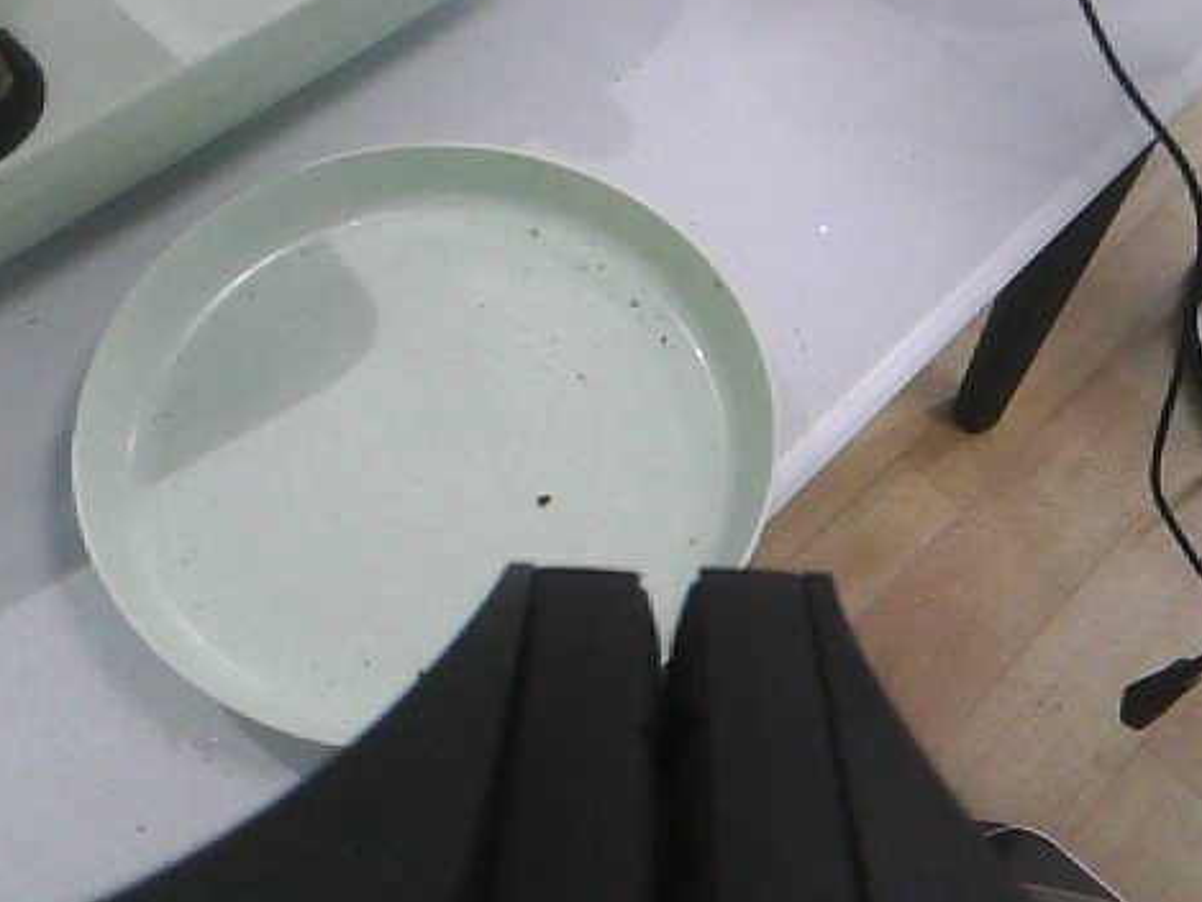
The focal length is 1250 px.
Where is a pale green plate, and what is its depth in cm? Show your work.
Pixel: (421, 367)
Edge pixels: (85, 537), (743, 312)
Apparent size = √((743 − 85)² + (537 − 312)²) = 695 px
Physical size ≈ 18.2 cm
Depth = focal length × physical size / apparent size = 1250 × 18.2 / 695 = 32.7 cm
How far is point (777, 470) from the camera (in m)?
0.356
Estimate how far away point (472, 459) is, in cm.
34.7
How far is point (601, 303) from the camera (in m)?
0.379
